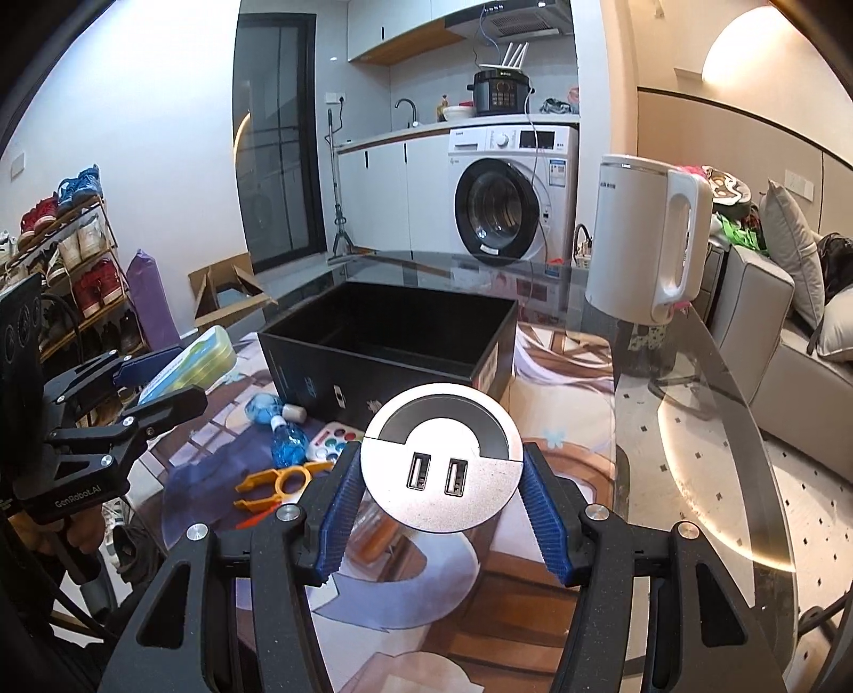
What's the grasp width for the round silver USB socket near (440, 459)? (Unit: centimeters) 5.7 cm
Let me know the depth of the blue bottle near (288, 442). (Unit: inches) Around 8.3 in.
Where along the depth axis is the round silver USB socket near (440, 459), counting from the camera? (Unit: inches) Its depth is about 4.3 in.
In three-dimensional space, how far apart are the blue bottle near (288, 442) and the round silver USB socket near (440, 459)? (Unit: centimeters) Best guess: 14.9 cm.
